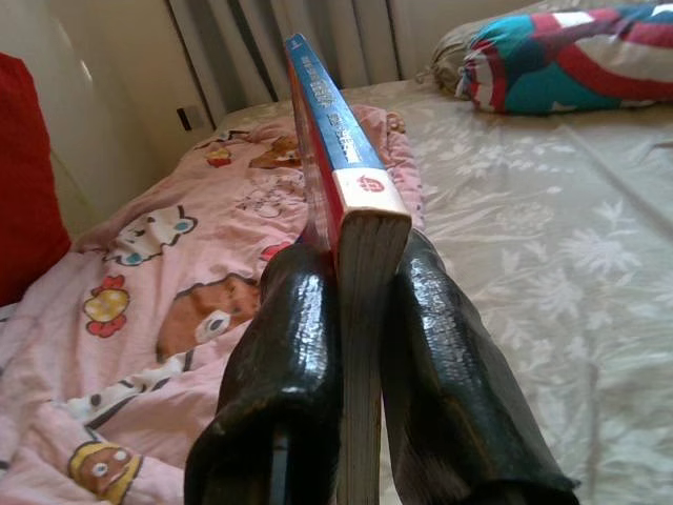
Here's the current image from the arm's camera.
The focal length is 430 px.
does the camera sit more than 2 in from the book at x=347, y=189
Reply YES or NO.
YES
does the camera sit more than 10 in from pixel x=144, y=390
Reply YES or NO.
YES
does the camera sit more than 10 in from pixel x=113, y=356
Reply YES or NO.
YES
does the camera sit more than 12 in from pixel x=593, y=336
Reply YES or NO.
YES
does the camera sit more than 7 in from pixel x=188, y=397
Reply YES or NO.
YES
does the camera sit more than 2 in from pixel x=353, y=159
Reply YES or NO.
YES
